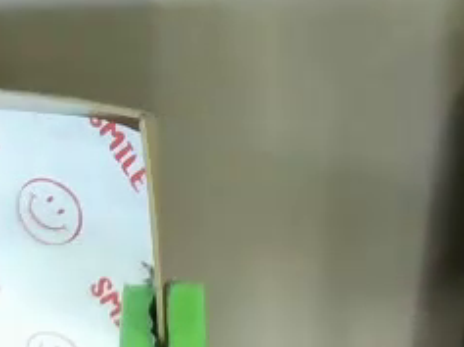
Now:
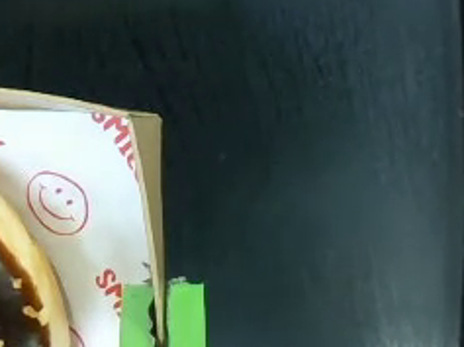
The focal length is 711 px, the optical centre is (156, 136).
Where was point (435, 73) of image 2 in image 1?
out of view
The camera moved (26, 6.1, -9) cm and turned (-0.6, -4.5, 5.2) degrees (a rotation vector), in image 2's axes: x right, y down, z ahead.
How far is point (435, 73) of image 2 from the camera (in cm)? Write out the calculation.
Same point in image 1: out of view, so can't triangulate
Estimated depth ≈ 23.7 cm
